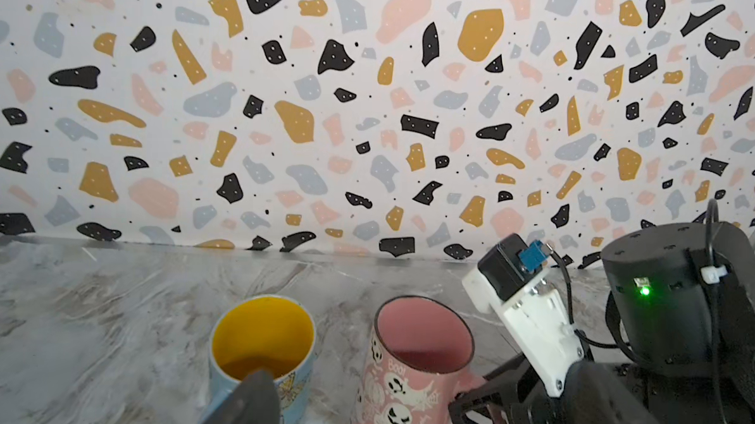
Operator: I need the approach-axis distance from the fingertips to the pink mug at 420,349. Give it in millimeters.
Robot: About 217 millimeters.
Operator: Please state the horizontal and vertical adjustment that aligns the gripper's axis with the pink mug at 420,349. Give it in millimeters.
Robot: Left 4 millimeters, down 245 millimeters.
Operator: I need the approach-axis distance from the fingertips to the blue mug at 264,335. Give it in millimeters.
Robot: About 224 millimeters.
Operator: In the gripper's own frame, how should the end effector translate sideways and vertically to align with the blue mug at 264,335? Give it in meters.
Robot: Left 0.149 meters, down 0.235 meters.
